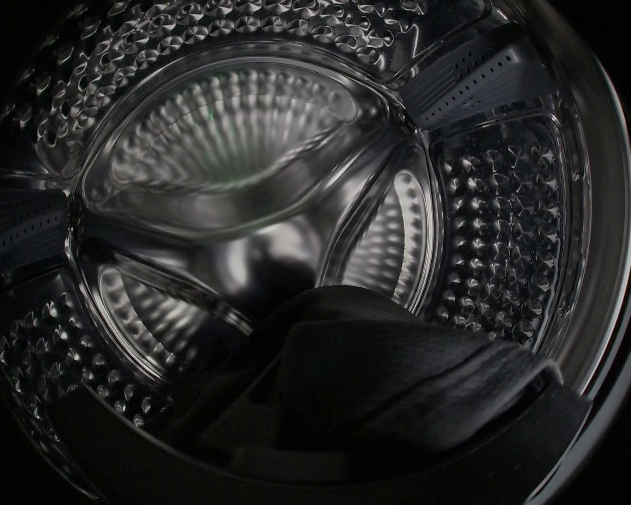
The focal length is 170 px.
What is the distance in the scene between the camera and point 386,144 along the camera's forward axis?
0.182 meters

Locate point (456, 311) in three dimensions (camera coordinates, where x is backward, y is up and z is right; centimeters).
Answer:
(-20.3, -9.0, 21.4)

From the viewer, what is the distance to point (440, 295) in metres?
0.232

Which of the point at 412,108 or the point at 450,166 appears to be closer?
the point at 412,108

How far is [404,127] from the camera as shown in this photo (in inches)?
7.13

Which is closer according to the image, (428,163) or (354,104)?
(354,104)

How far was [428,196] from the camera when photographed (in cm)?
22.0

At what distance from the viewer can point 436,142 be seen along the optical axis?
0.177 m

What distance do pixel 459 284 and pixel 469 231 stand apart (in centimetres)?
8.0

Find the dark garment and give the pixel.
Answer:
[374,380]

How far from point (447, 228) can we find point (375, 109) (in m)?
0.199

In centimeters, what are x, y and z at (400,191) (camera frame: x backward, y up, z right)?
(-20.7, 8.1, 11.5)

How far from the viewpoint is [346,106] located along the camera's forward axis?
0.161 metres

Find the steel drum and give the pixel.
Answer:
[223,132]

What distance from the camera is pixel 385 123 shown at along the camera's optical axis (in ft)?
0.583

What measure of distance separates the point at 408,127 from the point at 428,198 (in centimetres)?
10.6

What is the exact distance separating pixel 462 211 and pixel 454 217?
17 mm

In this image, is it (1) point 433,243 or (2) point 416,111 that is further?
(1) point 433,243

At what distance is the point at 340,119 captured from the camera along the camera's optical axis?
0.160 meters
